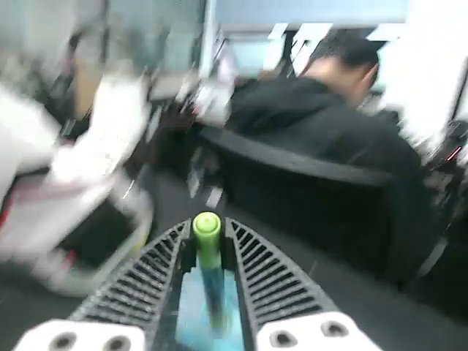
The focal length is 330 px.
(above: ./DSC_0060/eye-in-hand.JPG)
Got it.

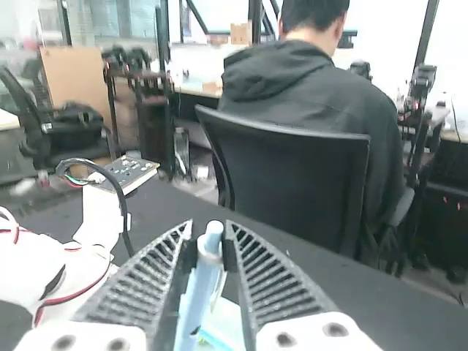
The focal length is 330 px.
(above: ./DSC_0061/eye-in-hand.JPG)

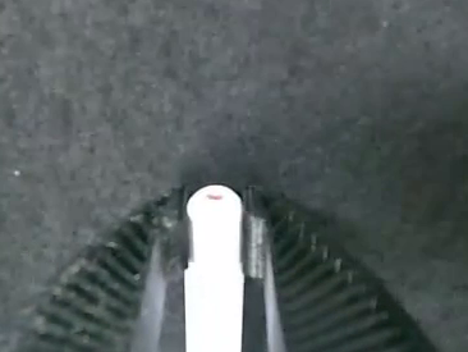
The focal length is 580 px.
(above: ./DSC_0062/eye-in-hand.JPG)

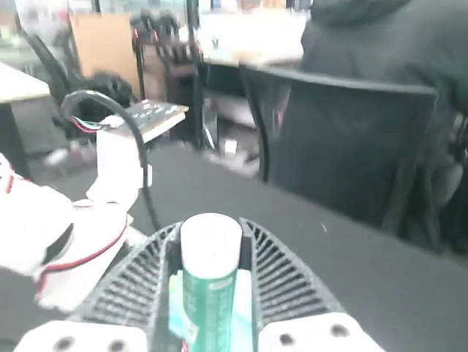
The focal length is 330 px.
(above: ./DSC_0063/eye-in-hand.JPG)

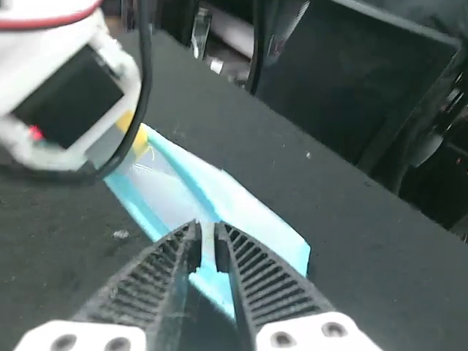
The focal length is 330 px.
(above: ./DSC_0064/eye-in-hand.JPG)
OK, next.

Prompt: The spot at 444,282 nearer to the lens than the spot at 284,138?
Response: Yes.

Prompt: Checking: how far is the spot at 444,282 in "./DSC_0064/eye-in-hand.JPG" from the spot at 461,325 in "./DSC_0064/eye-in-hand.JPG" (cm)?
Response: 4.3 cm.

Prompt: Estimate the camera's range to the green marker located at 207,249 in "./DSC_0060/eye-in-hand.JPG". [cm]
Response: 12.8 cm.

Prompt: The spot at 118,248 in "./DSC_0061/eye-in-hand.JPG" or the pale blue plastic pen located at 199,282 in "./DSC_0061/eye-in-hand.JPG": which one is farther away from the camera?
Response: The spot at 118,248 in "./DSC_0061/eye-in-hand.JPG".

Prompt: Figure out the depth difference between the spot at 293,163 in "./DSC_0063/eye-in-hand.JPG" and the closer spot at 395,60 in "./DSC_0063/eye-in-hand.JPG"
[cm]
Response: 15.8 cm.

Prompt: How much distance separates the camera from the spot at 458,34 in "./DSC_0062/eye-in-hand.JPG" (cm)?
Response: 10.0 cm.

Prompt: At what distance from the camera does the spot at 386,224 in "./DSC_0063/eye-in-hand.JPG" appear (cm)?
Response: 65.6 cm.

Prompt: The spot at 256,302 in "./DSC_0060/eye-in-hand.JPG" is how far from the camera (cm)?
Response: 8.9 cm.

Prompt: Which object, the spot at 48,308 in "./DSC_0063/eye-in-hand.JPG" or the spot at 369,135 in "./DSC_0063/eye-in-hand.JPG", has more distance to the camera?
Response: The spot at 369,135 in "./DSC_0063/eye-in-hand.JPG".

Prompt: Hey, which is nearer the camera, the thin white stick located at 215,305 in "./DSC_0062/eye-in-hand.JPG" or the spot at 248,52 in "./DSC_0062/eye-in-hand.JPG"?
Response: The spot at 248,52 in "./DSC_0062/eye-in-hand.JPG".

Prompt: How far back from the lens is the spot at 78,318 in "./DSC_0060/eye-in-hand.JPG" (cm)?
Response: 7.9 cm.

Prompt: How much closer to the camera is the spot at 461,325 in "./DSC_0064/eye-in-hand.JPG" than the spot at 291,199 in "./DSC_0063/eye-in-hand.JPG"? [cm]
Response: 24.2 cm.

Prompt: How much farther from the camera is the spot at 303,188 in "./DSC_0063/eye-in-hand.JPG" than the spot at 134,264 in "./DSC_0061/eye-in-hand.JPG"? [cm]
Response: 64.9 cm.

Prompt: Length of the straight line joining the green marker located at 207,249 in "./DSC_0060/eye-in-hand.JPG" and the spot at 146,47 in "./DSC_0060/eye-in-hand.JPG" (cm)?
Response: 328.4 cm.

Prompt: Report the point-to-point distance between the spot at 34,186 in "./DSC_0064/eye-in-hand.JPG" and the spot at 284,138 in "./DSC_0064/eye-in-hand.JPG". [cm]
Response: 29.2 cm.

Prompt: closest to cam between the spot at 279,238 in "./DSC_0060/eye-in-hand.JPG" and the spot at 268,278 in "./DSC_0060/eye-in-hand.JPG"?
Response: The spot at 268,278 in "./DSC_0060/eye-in-hand.JPG".

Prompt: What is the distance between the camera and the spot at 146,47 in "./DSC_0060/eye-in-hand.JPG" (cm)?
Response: 309.0 cm.

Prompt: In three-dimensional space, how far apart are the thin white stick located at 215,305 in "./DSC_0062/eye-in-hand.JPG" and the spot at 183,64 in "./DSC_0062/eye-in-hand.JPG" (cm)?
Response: 5.6 cm.

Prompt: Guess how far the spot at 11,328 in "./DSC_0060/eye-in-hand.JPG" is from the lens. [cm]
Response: 28.8 cm.

